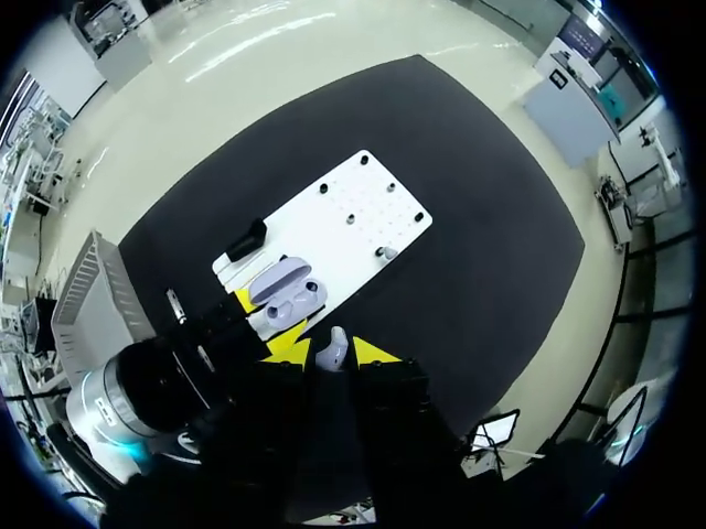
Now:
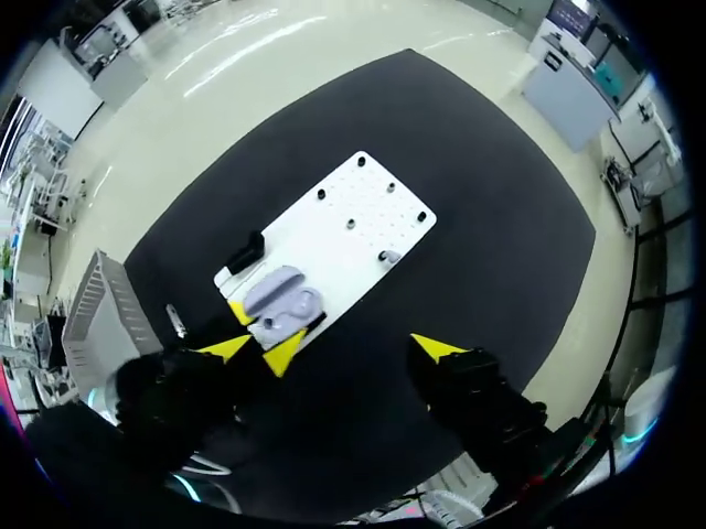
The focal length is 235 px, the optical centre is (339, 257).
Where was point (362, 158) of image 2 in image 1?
[365, 156]
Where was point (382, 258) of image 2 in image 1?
[379, 254]
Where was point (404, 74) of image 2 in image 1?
[411, 78]
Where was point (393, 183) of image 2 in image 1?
[393, 183]
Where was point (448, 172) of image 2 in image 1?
[446, 177]
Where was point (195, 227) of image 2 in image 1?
[195, 212]
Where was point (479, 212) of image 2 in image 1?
[473, 217]
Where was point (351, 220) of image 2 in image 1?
[351, 216]
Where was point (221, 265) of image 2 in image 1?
[220, 251]
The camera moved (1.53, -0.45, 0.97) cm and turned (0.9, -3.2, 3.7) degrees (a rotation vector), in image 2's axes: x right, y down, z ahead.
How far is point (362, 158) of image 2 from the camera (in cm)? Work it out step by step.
Match in image 1: (365, 156)
Lens distortion: too large to triangulate
Depth by eye ~ 32.2 cm
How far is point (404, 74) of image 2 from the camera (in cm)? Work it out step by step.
Match in image 1: (411, 78)
Lens distortion: too large to triangulate
Depth by eye ~ 38.9 cm
